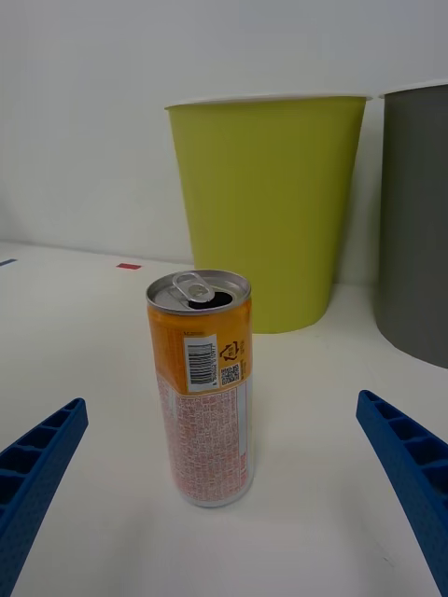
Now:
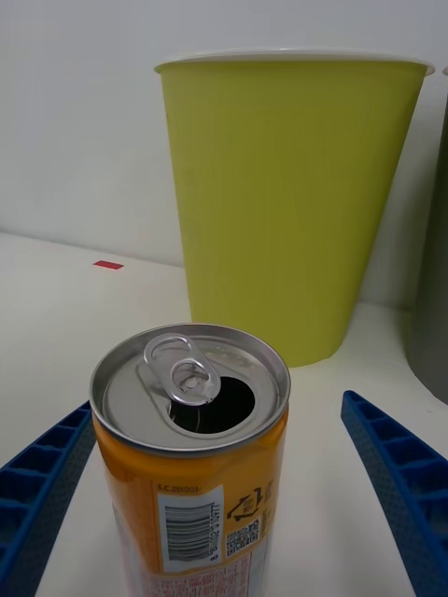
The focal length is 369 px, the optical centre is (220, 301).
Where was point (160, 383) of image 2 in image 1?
[182, 295]
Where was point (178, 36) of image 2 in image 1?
[180, 75]
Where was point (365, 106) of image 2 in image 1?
[317, 129]
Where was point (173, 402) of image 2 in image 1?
[189, 301]
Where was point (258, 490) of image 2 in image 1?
[235, 342]
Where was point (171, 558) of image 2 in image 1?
[192, 381]
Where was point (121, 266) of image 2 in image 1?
[139, 266]
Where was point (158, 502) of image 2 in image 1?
[184, 343]
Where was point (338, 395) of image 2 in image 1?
[318, 349]
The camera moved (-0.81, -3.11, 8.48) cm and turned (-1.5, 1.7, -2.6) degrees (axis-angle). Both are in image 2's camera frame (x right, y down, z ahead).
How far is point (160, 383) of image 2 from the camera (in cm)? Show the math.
In image 1: (182, 295)
Lens distortion: small
With the camera's turn undone = (182, 295) rotated by (1.5, -1.7, 2.6) degrees = (171, 283)
Shift in y = 283 - 383 = -100 px
Pixels from centre = 283 - 301 = -18 px
Depth = (focal length * move down - pixels from centre * move ahead) / shift = (369 * (-3.11) - (-18) * 8.48) / (-100) = (-1147.59 - (-152.64)) / (-100) = -994.95 / (-100) = 9.9 cm
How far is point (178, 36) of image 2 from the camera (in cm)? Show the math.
In image 1: (180, 75)
Lens distortion: too large to triangulate
Estimated depth ~ 39.9 cm
